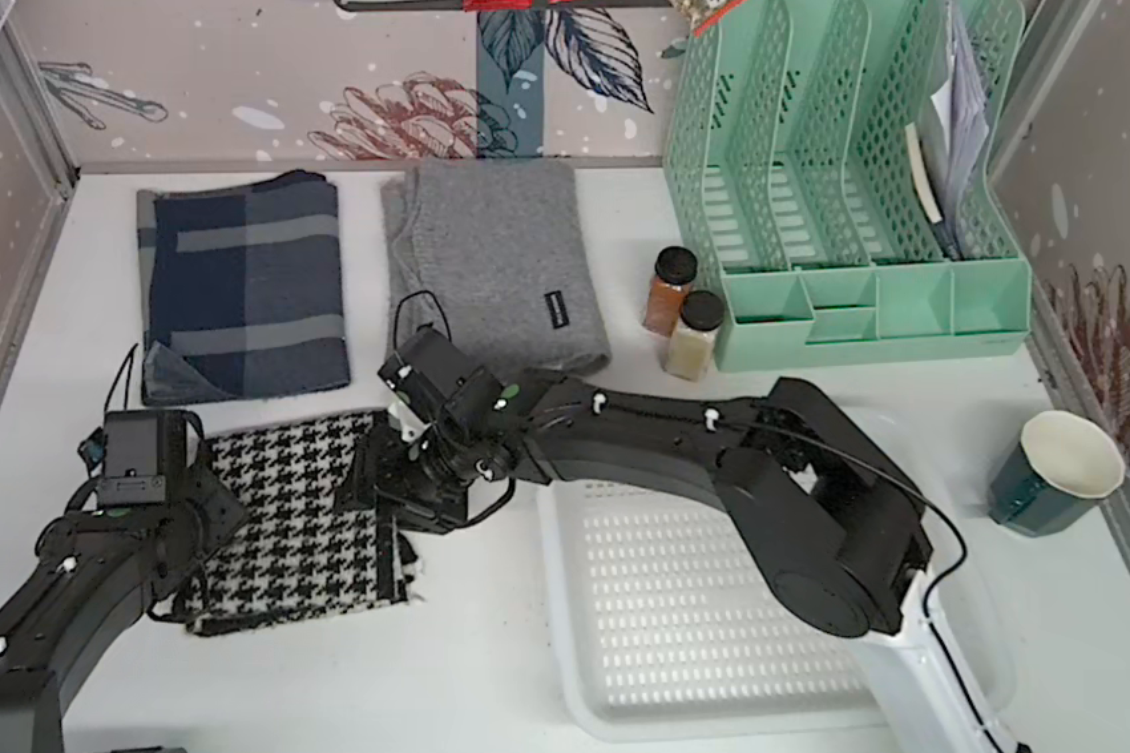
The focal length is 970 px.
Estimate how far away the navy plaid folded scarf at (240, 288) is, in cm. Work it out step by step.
Real span ≈ 23.0 cm
Edges: (138, 295), (342, 281)
Span in the image = √((342 − 138)² + (295 − 281)²) = 204 px
Distance from the camera = focal length × real span ÷ span in the image = 970 × 23.0 ÷ 204 = 109.4 cm
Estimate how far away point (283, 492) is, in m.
0.905
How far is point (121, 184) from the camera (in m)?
1.245
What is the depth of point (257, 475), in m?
0.920
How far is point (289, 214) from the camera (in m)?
1.170
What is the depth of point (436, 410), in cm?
78.1
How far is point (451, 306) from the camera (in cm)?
104.5
